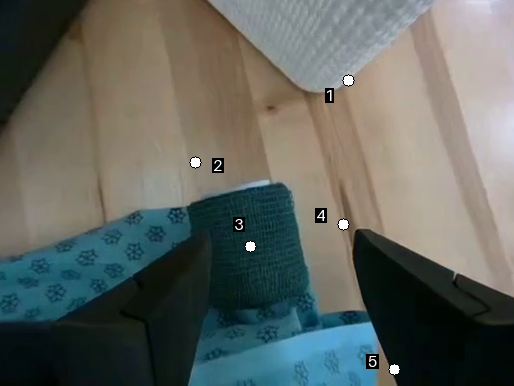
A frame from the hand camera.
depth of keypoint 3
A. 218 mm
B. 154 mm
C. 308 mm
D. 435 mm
B. 154 mm
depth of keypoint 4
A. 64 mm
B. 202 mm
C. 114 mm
B. 202 mm
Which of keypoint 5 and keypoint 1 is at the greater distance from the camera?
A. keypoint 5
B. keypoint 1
B. keypoint 1
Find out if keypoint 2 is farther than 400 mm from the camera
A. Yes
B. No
B. No
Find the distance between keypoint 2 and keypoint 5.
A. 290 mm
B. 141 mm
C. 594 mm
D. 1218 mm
B. 141 mm
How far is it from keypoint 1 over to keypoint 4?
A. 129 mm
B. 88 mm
B. 88 mm
